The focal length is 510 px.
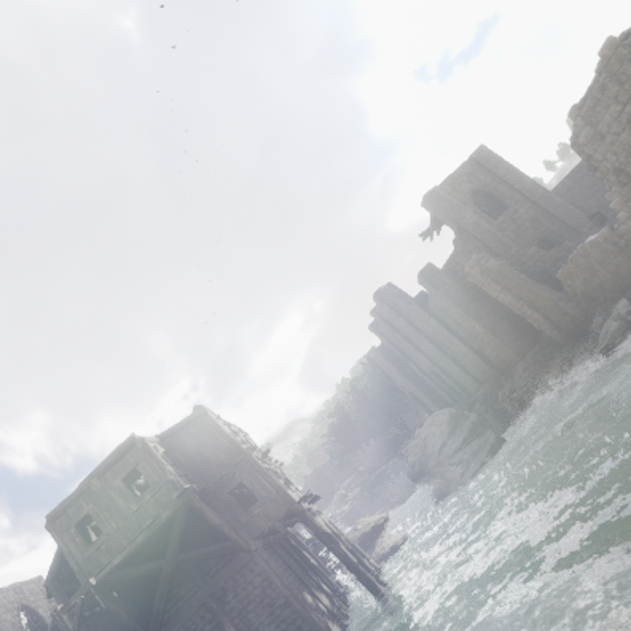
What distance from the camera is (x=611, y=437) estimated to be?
51.5ft

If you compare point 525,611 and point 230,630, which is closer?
point 525,611

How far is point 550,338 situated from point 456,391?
64.1ft

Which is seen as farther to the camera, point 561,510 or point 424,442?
point 424,442

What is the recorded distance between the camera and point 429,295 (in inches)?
1589

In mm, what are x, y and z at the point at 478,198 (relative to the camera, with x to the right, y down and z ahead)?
(11578, -8326, 40577)

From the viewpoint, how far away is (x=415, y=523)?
29.7m

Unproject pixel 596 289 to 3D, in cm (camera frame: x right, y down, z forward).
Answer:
(1312, -104, 2677)

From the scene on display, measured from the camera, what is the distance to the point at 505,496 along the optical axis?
19.5 meters

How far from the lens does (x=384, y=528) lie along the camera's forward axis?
31758 millimetres

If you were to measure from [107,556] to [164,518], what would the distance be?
247 centimetres

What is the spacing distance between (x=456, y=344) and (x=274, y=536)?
25494 millimetres

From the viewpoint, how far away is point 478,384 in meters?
44.3

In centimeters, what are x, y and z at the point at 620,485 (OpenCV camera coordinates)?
(643, 373, 1172)

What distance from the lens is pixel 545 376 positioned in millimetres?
31655

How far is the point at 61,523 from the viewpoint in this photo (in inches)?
662

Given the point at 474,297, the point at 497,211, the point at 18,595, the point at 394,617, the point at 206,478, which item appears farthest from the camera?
the point at 497,211

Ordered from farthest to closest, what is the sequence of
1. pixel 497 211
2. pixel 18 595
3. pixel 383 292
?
pixel 383 292 > pixel 497 211 > pixel 18 595

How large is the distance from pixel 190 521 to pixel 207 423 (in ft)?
12.8

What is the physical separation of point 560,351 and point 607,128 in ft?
49.7

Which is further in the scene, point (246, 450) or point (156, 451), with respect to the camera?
point (246, 450)

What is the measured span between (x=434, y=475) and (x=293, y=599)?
830 inches

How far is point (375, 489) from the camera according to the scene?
74.8m
